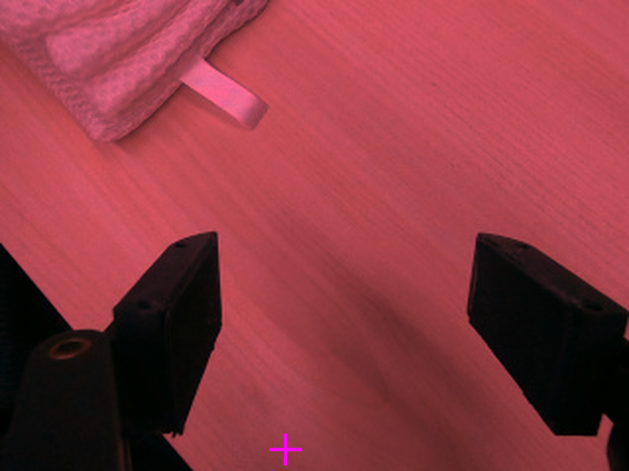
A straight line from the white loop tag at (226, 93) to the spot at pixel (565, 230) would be 12 cm long.
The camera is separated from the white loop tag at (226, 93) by 15 cm.
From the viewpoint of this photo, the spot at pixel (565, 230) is 13 cm away.
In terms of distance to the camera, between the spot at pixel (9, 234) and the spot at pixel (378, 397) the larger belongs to the spot at pixel (9, 234).
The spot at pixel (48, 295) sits 15 cm from the camera.
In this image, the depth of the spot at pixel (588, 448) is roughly 13 cm.
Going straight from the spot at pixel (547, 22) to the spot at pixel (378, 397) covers 13 cm.
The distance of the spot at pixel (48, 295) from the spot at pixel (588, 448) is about 18 cm.
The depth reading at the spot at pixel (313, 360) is 14 cm.
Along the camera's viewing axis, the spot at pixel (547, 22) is 14 cm out.
